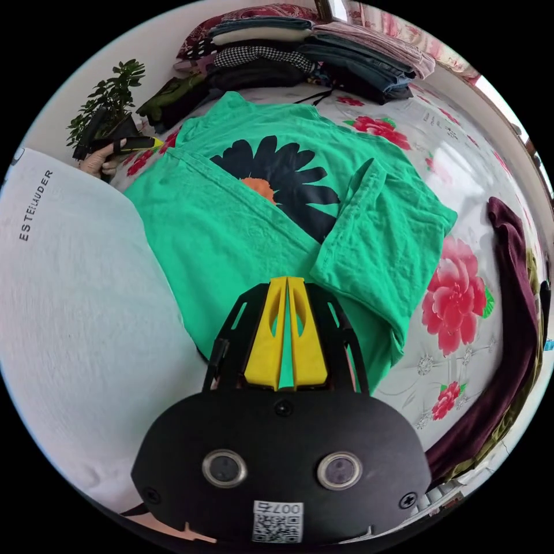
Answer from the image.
Estimate how far from the lens the spot at (267, 255) is. Report lengths in inches.
Answer: 10.8 inches
Tell me the distance from the viewpoint to the spot at (377, 159). Report lengths in inches.
Answer: 10.5 inches
The spot at (343, 224) — depth? Report lengths in inches.
Answer: 9.5 inches
what depth is the spot at (241, 268) at
Report lengths in inches.
Answer: 10.7 inches
Using depth, how far is the spot at (241, 268) from the spot at (384, 172)? Report lengths in inches.
Answer: 12.9 inches
Could you estimate how far the spot at (299, 197) is from the camera? Report lengths in inches.
Answer: 11.1 inches
I'm checking: the spot at (384, 172) further than 4 inches from the camera? (Y/N)
Answer: Y
